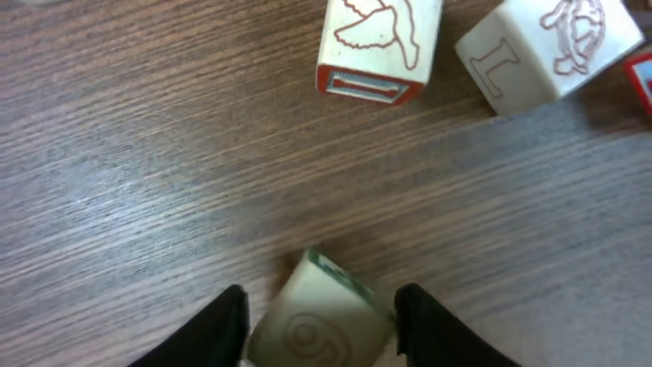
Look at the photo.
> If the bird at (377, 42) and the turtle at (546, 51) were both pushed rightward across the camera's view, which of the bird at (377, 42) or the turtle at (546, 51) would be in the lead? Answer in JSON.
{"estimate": "the turtle"}
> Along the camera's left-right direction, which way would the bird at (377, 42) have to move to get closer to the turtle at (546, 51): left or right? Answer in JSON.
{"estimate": "right"}
